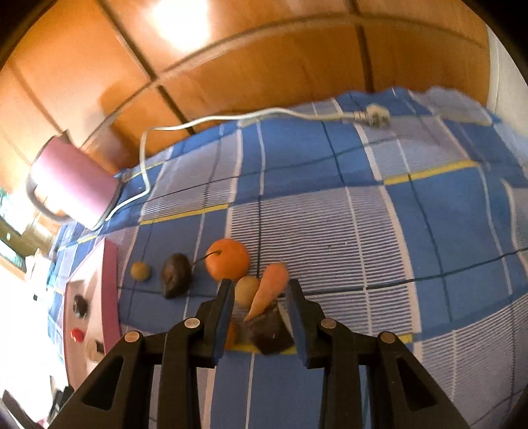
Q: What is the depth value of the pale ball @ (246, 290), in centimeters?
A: 15.9 cm
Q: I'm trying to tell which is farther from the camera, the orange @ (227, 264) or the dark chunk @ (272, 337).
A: the orange
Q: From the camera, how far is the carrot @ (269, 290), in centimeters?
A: 14.8 cm
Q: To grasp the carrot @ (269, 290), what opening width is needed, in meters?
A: 0.016 m
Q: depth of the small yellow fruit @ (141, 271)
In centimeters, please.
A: 21.6 cm
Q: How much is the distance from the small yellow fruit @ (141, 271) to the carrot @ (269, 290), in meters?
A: 0.168 m
